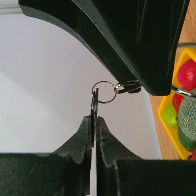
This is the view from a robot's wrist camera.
Please tell me the depth of pixel (114, 116) as seen from the camera. (Unit: centimeters) Reply in plain English.
Answer: Pixel (114, 116) has a depth from the camera of 75.6 cm.
Compared with pixel (116, 65), is pixel (111, 106) closer to the camera? (yes/no)
Answer: No.
Given 60 cm, is pixel (130, 120) nearer the camera than that? (yes/no)
Answer: No.
Let me know the depth of pixel (185, 110). (Unit: centimeters) Reply in plain English.
Answer: The depth of pixel (185, 110) is 34.9 cm.
